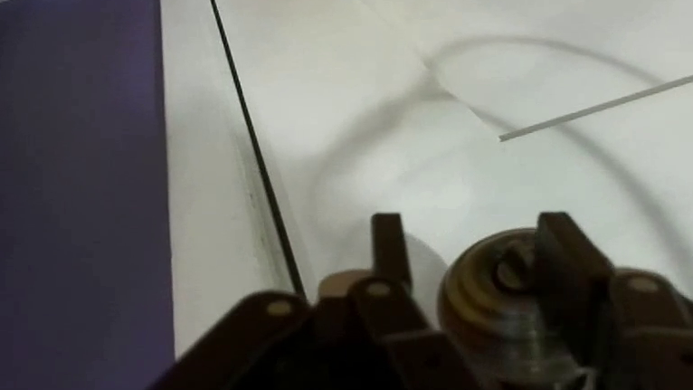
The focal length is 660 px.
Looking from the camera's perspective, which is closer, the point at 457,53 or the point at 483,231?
the point at 483,231

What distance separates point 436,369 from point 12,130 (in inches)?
19.15

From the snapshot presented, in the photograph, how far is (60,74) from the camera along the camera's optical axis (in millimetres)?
581

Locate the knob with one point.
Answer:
(491,314)

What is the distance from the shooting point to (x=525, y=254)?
0.190m

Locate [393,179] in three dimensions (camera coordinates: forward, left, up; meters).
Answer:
(0.343, -0.025, 0.008)

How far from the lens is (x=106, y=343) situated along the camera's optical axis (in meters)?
0.290

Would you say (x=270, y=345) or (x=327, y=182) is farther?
(x=327, y=182)

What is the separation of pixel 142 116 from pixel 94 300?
0.196m

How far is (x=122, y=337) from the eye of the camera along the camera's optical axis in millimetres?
290

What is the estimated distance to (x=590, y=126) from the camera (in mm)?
348

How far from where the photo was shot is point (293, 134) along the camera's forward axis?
0.407 metres

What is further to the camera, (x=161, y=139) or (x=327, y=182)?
(x=161, y=139)

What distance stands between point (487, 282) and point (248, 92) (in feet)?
1.058

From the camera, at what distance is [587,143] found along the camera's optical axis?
336 millimetres

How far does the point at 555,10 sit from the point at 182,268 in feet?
1.222

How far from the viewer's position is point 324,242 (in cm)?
31.0

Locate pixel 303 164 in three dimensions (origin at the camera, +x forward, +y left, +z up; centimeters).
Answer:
(37.3, 2.4, 1.7)
